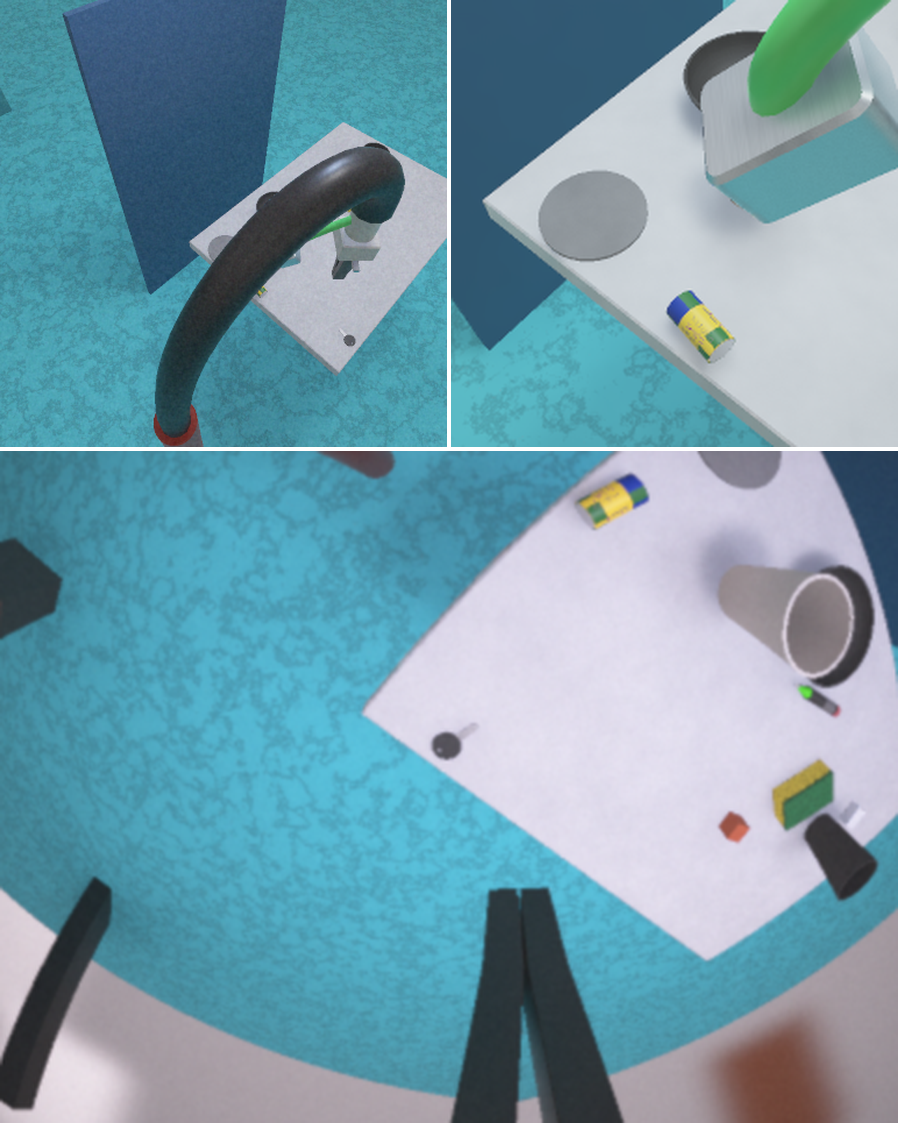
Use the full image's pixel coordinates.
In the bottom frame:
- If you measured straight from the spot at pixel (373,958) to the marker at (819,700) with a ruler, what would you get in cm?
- 213.6 centimetres.
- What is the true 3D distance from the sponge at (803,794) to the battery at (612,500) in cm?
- 39.2 centimetres.
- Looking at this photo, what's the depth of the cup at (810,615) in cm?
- 21.4 centimetres.
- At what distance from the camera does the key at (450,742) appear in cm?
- 36.6 centimetres.
